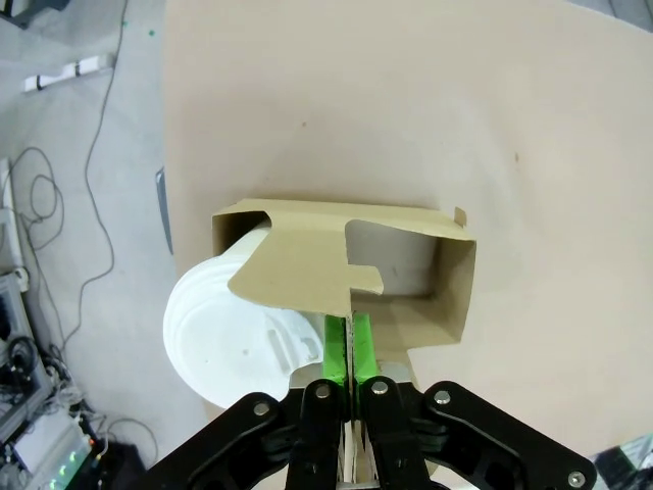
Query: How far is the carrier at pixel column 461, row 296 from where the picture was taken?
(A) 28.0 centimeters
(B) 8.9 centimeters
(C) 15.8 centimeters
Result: A
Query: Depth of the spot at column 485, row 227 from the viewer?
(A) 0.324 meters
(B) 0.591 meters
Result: A
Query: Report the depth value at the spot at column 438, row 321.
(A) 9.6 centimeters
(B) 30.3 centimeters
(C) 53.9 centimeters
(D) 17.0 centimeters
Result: B
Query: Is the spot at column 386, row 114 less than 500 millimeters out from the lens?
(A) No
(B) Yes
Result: B
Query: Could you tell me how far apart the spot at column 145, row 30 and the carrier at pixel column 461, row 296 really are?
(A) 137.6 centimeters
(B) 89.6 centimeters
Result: A
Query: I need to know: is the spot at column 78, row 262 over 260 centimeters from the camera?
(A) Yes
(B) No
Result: B
